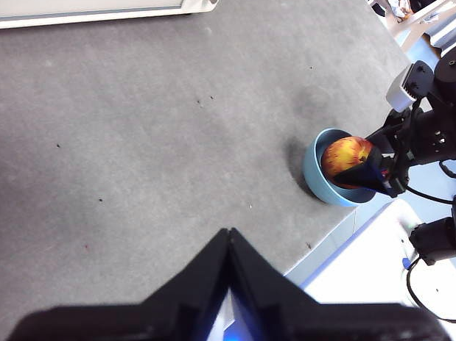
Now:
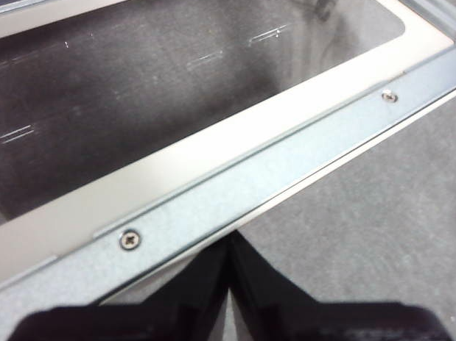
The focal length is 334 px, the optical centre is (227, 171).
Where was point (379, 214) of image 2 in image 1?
[206, 146]
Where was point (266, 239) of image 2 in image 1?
[140, 148]
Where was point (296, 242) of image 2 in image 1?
[157, 152]
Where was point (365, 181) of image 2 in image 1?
[199, 130]
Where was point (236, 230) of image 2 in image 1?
on the gripper
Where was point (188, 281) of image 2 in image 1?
on the gripper
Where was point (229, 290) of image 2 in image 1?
on the gripper
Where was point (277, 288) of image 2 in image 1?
on the gripper
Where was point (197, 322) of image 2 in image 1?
on the gripper
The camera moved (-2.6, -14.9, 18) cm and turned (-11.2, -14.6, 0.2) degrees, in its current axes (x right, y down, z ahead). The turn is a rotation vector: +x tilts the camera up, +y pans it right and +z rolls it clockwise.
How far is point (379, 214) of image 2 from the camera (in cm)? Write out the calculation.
Same point in image 1: (206, 146)
Lens distortion: small
Corrected for the turn = (206, 146) rotated by (11.2, 14.6, -0.2) degrees = (293, 77)
Shift in y = 77 − 214 = -137 px
Pixels from centre = 77 − 171 = -94 px
Depth = (focal length × move down − pixels from centre × move ahead) / shift = (334 × (-14.9) − (-94) × 18) / (-137) = (-4976.6 − (-1692)) / (-137) = -3284.6 / (-137) = 24.0 cm
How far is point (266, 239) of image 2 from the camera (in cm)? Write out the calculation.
Same point in image 1: (140, 148)
Lens distortion: small
Corrected for the turn = (140, 148) rotated by (11.2, 14.6, -0.2) degrees = (226, 82)
Shift in y = 82 − 239 = -157 px
Pixels from centre = 82 − 171 = -89 px
Depth = (focal length × move down − pixels from centre × move ahead) / shift = (334 × (-14.9) − (-89) × 18) / (-157) = (-4976.6 − (-1602)) / (-157) = -3374.6 / (-157) = 21.5 cm
